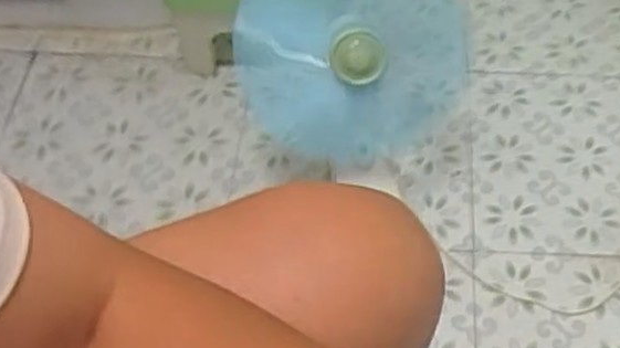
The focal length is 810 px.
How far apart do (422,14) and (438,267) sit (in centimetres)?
83.6

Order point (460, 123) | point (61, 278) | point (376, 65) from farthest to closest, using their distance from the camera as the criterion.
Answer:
point (460, 123) > point (376, 65) > point (61, 278)

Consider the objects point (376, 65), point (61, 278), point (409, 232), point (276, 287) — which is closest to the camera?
point (61, 278)

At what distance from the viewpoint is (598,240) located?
95.3 cm

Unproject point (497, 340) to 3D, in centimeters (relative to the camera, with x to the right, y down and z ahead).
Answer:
(20.9, 18.7, 87.8)

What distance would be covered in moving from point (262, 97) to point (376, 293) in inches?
32.03

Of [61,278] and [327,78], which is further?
[327,78]

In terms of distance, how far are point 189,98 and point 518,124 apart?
1.480ft

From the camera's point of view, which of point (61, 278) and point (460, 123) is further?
point (460, 123)

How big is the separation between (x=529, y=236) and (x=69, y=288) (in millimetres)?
745

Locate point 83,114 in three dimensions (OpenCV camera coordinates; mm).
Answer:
(-306, -81, 1181)

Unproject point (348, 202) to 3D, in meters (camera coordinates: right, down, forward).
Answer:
(0.020, 0.015, 0.413)

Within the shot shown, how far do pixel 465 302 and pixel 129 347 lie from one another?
66.3 cm

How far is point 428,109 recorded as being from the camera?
110.1cm

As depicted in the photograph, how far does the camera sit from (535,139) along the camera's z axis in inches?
41.02

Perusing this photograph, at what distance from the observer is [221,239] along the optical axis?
1.333 ft

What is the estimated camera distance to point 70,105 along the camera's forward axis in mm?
1188

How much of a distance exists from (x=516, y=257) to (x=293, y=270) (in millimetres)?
613

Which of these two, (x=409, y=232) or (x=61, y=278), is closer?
(x=61, y=278)

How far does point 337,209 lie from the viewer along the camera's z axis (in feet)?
1.345

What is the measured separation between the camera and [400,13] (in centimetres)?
122.2

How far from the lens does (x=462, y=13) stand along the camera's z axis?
120.5 cm

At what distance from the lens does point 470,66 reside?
1150mm
